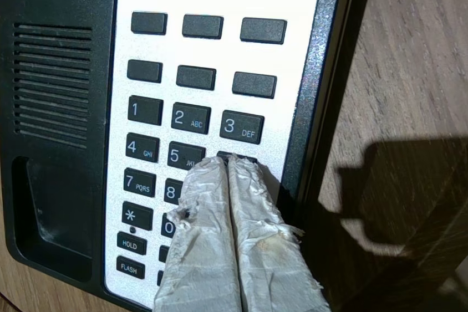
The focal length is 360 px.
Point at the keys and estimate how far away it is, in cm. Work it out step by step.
Location: (182, 117)
Opposite edges: (172, 115), (209, 121)
Size in pixels = √((209 - 172)² + (121 - 115)²) = 37 px
Physical size ≈ 1.5 cm
Depth = focal length × physical size / size in pixels = 360 × 1.5 / 37 = 14.6 cm
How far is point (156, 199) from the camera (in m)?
0.153
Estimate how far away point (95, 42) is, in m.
0.147
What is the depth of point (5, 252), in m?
0.252
